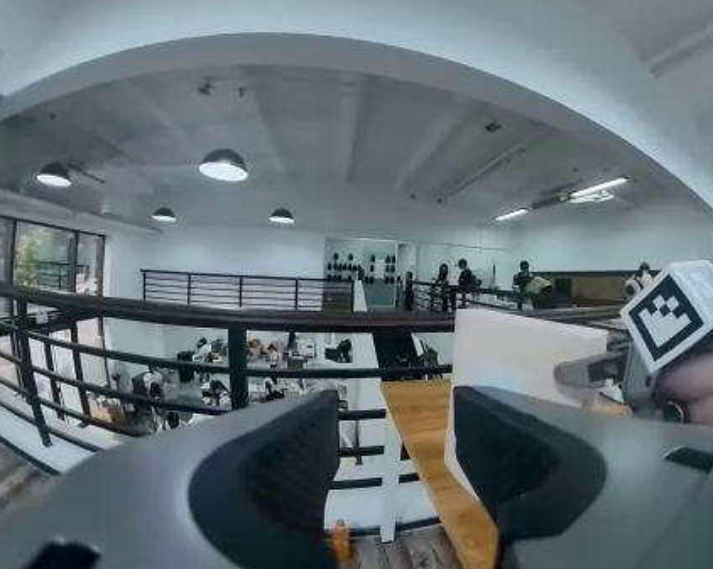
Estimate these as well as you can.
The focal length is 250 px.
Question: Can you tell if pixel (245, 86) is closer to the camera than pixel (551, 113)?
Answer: No.

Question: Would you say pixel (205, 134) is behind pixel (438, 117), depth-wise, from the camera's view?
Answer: Yes.

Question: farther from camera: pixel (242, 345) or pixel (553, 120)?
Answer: pixel (553, 120)

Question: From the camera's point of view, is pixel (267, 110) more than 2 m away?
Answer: Yes.

